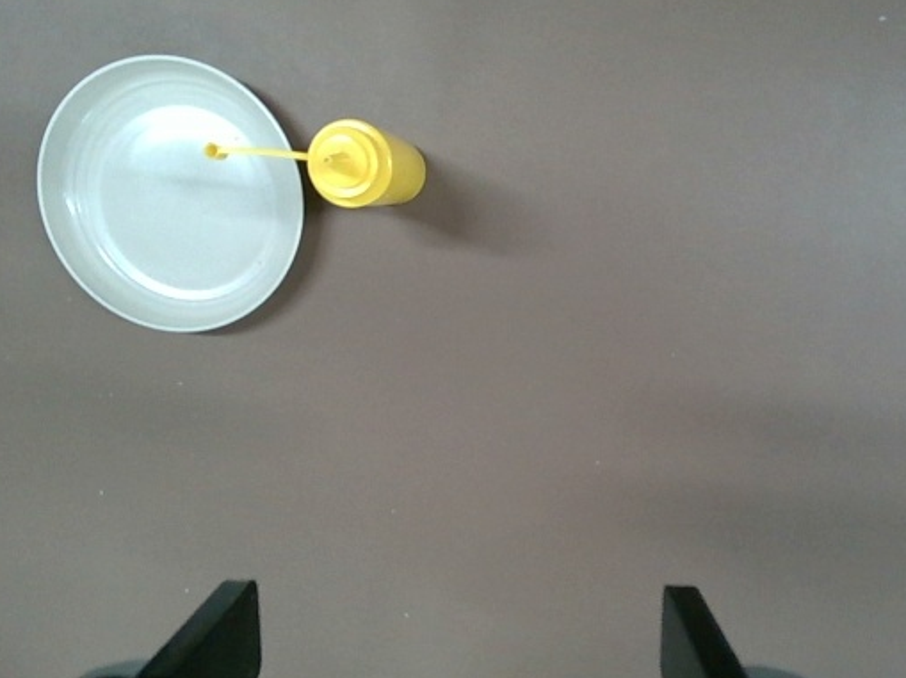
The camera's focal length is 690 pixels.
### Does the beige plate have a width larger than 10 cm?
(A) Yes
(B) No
(A)

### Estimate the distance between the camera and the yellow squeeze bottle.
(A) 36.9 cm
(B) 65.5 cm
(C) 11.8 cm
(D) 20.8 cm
(A)

